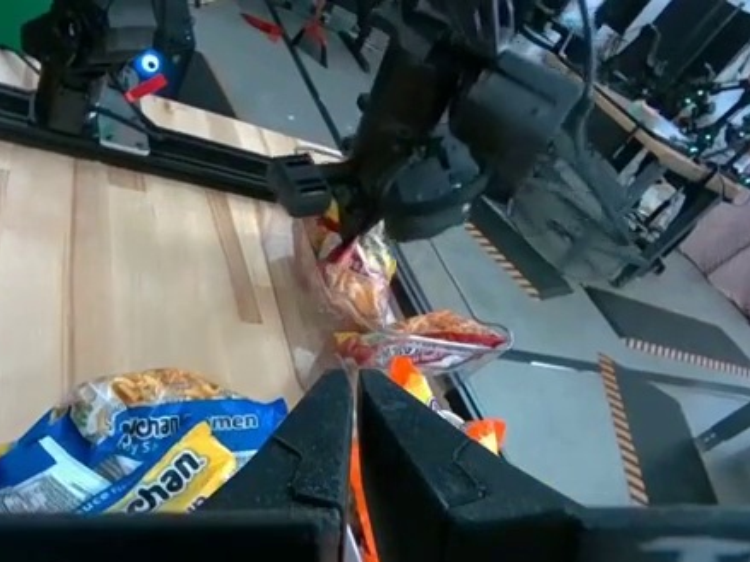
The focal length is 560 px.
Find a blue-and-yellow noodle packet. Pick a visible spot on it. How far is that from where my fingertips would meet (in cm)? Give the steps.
Where the fingertips would meet: at (367, 402), depth ≈ 10.9 cm
Blue-and-yellow noodle packet: at (103, 436), depth ≈ 24.6 cm
Ahead = object depth - fingertip depth = 24.6 - 10.9 = 13.7 cm
Right of the fingertips ≈ -10.4 cm
Down from the fingertips ≈ 3.9 cm
Straight-line distance = √(ahead² + right² + down²) = √(13.7² + (-10.4)² + 3.9²) = 17.6 cm
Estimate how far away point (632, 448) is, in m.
2.345
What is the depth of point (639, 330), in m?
3.304
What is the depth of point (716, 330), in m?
3.912
